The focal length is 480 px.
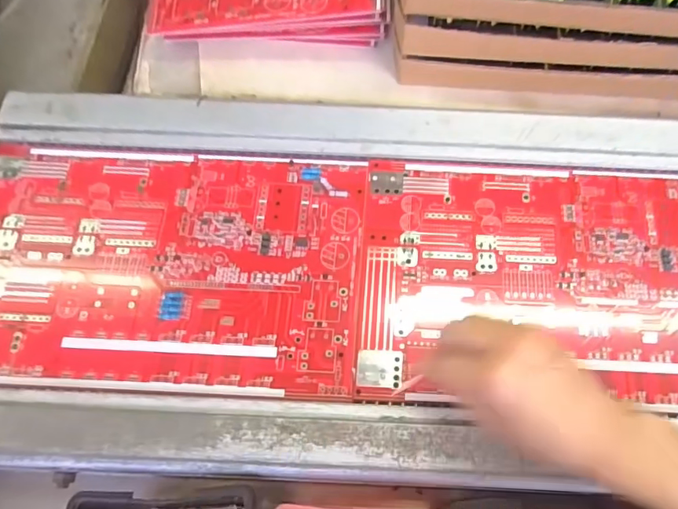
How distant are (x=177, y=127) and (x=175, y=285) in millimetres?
140

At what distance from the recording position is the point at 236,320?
37.5cm

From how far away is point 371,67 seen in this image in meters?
0.450

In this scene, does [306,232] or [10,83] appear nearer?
[306,232]

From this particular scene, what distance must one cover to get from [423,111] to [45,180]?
1.049ft

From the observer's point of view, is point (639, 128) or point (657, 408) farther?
point (639, 128)

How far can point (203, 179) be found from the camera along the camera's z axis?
42.3cm

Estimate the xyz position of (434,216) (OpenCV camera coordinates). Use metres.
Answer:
(0.080, -0.031, 0.390)

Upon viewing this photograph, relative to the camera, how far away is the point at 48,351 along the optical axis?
15.12 inches

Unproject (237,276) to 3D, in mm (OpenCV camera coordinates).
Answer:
(-77, 18, 388)

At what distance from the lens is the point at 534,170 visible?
0.396m

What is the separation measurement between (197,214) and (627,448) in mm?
346

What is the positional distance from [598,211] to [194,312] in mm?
332

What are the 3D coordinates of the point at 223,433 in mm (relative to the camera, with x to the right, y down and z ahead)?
(-77, 122, 333)

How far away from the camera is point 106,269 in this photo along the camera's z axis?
0.402 meters

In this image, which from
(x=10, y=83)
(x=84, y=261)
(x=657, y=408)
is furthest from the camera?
(x=10, y=83)

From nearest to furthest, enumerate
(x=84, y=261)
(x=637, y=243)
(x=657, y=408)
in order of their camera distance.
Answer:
1. (x=657, y=408)
2. (x=637, y=243)
3. (x=84, y=261)

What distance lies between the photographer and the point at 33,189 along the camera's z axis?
433 mm

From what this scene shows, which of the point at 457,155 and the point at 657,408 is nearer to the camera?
the point at 657,408

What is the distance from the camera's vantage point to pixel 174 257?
1.309 ft

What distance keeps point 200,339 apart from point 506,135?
0.297 metres

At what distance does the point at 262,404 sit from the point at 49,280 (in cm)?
19.7

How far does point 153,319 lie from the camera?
381 millimetres
